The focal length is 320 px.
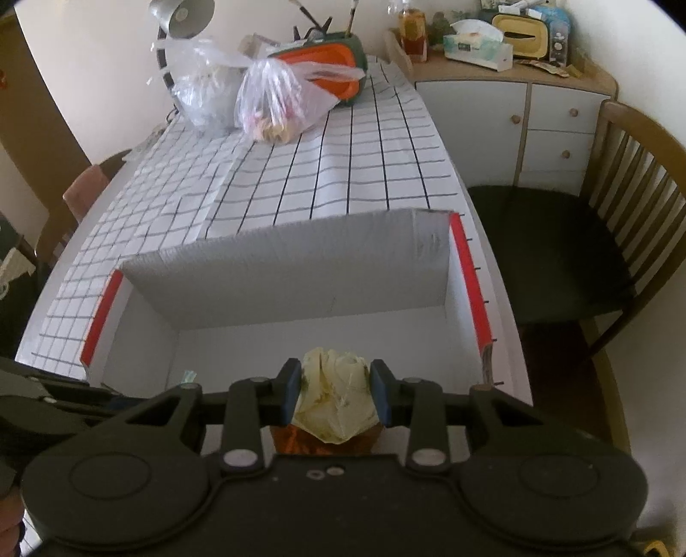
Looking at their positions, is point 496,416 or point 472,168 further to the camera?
point 472,168

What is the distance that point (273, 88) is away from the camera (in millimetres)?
436

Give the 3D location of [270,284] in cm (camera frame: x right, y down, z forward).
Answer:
(-5.3, -0.6, 25.1)

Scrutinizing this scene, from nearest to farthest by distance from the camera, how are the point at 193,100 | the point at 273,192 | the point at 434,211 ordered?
the point at 434,211 → the point at 273,192 → the point at 193,100

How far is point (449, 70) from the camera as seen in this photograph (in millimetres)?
579

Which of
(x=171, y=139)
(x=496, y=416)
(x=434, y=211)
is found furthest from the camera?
(x=171, y=139)

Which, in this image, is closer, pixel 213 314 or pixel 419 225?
pixel 419 225

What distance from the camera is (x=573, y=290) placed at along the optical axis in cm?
56.3

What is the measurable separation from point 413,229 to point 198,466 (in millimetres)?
185

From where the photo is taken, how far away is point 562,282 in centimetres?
58.0

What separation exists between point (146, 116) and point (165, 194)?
2.260 feet

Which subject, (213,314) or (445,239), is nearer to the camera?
(445,239)

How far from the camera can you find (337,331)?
0.907ft

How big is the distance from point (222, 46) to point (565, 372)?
1239 millimetres

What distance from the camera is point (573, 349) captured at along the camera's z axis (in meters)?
0.861

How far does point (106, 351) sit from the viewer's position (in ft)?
0.676

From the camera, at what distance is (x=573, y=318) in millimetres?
548

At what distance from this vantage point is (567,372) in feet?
2.718

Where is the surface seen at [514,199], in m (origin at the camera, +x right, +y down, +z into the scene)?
(0.476, -0.249, 0.746)

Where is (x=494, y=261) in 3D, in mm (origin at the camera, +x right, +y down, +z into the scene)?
(155, -31, 291)

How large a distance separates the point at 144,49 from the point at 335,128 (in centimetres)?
82.3

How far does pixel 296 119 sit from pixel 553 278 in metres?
0.614

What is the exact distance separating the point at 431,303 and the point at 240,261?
0.159 meters
